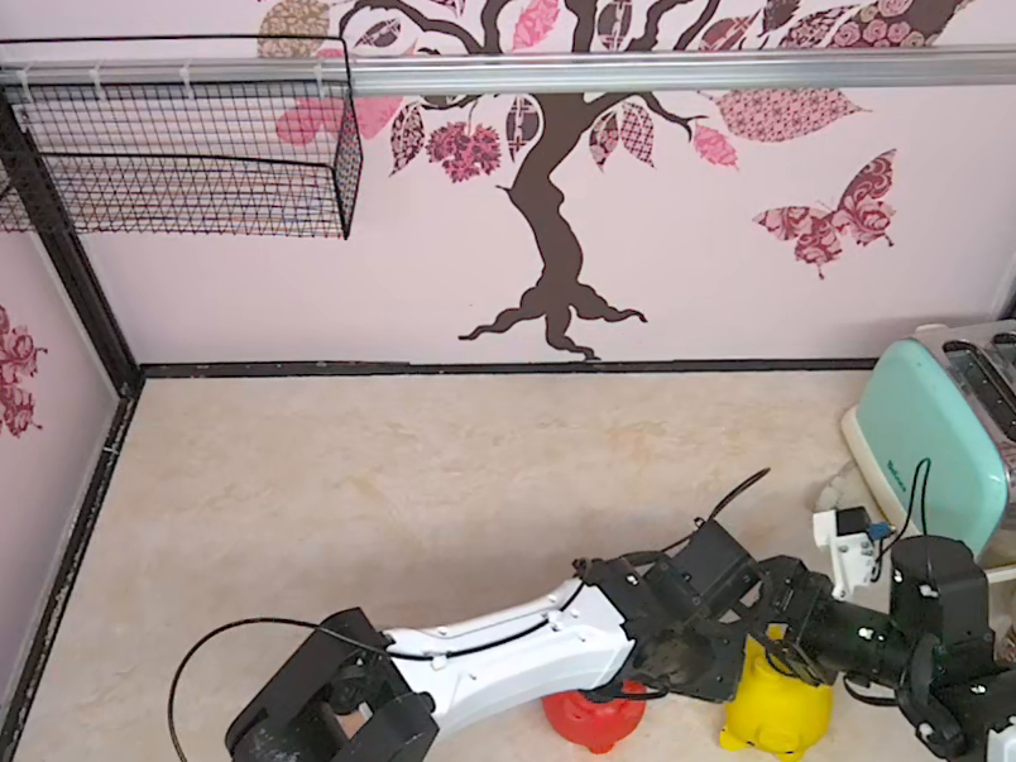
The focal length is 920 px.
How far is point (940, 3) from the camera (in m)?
0.92
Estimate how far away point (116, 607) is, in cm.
100.8
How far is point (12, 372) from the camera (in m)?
1.01
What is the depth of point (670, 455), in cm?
114.9
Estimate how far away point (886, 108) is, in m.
1.02
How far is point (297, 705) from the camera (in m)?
0.51
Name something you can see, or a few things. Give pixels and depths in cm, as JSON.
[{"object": "black wire basket", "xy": [135, 139], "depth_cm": 96.8}]
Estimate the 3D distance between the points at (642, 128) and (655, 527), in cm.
45.6
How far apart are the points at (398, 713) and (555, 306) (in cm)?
81.2
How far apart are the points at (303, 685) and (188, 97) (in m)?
0.68
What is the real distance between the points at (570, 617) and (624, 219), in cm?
66.1
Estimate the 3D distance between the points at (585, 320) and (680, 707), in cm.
53.7
